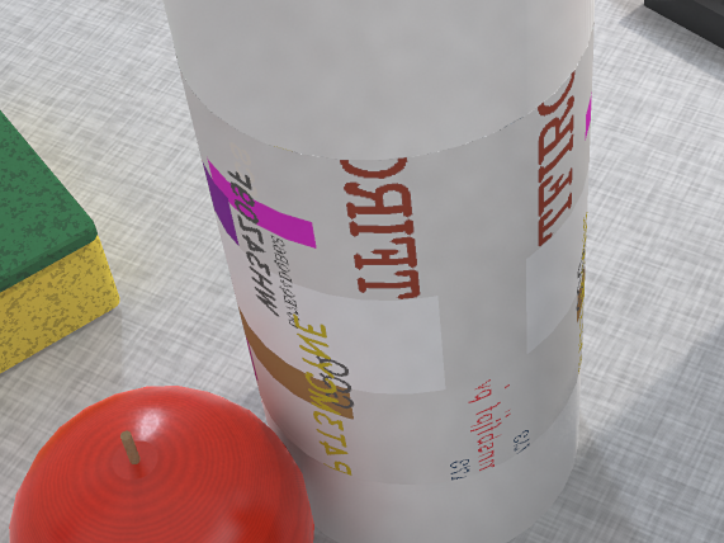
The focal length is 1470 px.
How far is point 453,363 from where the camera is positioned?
32.9cm

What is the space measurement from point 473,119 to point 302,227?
0.045 meters

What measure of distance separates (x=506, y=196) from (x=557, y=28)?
0.038 meters

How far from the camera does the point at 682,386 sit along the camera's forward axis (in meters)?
0.425

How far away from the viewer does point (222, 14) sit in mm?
263

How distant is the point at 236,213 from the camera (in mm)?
313

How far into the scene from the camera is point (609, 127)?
49.6 cm

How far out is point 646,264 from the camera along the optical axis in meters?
0.456

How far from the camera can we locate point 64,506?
0.341 metres

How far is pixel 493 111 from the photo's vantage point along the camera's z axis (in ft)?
0.904

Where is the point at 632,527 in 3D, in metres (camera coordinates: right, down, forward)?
(0.073, 0.069, 0.397)

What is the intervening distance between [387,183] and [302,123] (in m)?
0.021

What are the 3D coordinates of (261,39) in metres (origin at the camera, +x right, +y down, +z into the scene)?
(-0.018, -0.041, 0.262)

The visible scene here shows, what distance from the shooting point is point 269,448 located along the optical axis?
357 mm

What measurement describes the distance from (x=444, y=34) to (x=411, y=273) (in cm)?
6.3

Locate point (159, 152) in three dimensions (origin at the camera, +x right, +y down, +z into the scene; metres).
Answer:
(-0.070, -0.041, 0.508)
